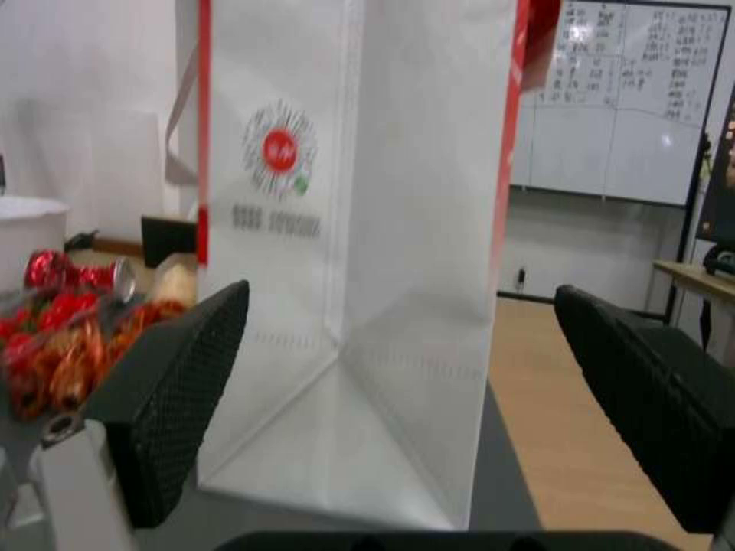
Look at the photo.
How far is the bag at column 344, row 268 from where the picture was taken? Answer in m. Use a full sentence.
The estimated depth of the bag at column 344, row 268 from the camera is 0.239 meters.
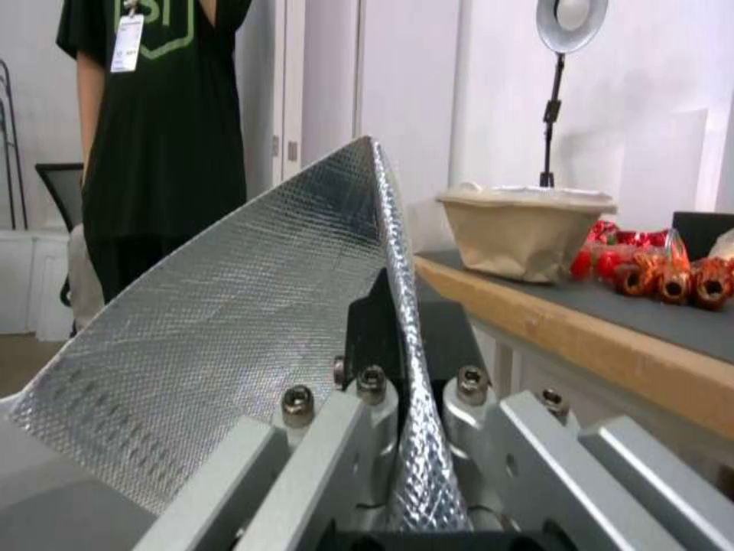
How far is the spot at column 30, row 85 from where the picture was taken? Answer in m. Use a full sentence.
The estimated depth of the spot at column 30, row 85 from the camera is 2.524 meters.
